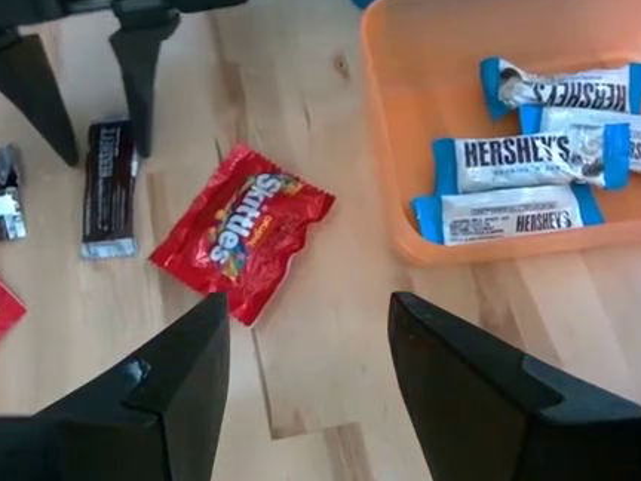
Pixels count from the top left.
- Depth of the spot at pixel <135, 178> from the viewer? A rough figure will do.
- About 26 centimeters
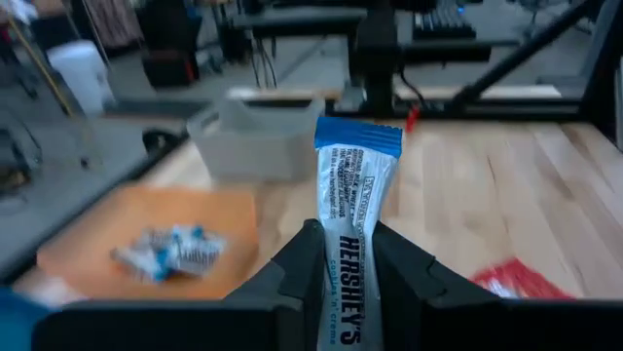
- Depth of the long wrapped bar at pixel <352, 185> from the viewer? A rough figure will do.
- About 10 centimeters
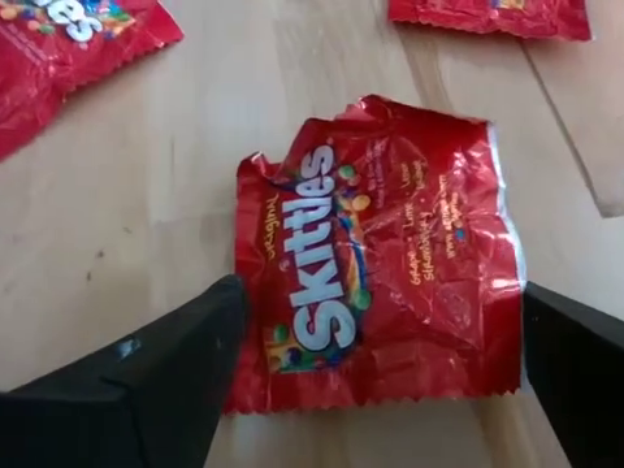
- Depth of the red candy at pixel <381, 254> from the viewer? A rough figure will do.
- About 8 centimeters
